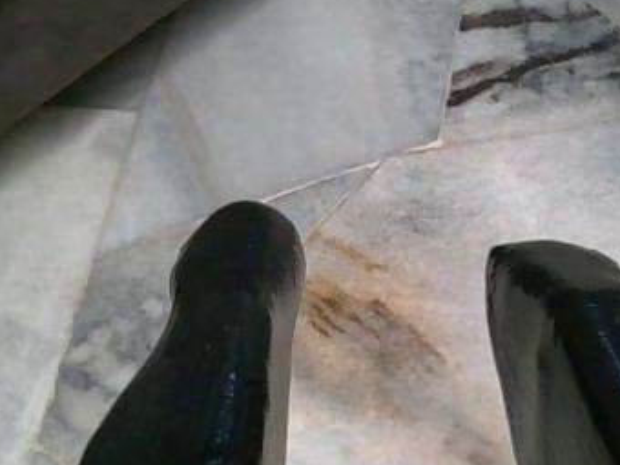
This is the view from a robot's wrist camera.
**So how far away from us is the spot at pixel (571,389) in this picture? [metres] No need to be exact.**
The depth is 0.07 metres.

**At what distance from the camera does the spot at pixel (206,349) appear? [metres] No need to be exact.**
Approximately 0.07 metres.

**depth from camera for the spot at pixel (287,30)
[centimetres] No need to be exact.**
Looks like 70 centimetres.

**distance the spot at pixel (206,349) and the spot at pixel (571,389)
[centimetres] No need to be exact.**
It comes to 3 centimetres.

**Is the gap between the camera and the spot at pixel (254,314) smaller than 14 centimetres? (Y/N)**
Y

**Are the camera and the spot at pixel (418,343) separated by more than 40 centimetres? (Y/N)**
Y

